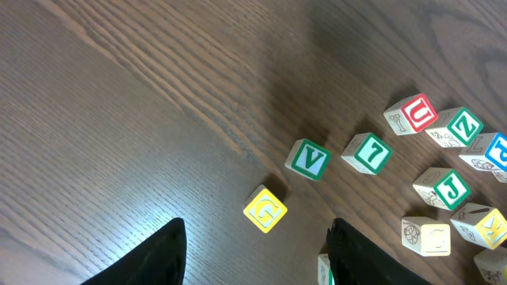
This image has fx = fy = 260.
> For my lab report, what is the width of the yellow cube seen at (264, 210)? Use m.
0.033 metres.
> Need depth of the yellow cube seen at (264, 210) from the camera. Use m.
0.232 metres.
